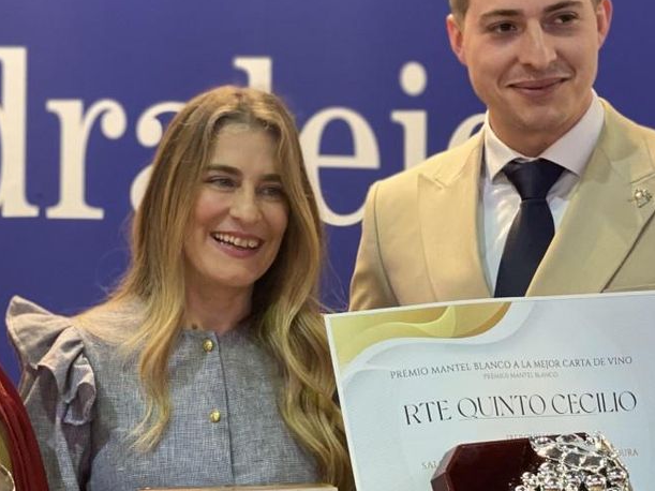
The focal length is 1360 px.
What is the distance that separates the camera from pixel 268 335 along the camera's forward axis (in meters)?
2.75

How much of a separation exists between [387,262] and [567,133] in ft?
1.39

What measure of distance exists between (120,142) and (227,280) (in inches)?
47.5

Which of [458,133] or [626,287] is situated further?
[458,133]

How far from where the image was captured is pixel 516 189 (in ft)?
8.54

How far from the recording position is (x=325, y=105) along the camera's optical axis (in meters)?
3.80

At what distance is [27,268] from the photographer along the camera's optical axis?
12.2 ft

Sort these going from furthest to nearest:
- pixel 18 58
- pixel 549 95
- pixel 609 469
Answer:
pixel 18 58 > pixel 549 95 > pixel 609 469

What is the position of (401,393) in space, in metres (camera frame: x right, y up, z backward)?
(0.12, -0.24, -2.24)

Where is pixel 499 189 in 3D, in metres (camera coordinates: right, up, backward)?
(0.33, 0.11, -2.63)

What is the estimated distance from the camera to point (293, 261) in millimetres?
2783

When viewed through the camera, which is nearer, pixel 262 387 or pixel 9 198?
pixel 262 387

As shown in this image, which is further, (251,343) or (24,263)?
(24,263)

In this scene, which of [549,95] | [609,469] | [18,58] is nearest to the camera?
[609,469]

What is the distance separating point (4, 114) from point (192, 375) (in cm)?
136

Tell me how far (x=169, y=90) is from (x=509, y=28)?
1.40 meters

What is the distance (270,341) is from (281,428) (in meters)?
0.19

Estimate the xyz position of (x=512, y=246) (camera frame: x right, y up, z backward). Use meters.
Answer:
(0.34, 0.00, -2.51)

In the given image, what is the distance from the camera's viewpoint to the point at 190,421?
259 cm

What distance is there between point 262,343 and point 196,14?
1.36 metres

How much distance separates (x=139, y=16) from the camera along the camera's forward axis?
3.76 m

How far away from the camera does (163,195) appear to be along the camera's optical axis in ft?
8.85

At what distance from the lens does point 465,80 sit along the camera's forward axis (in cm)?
388
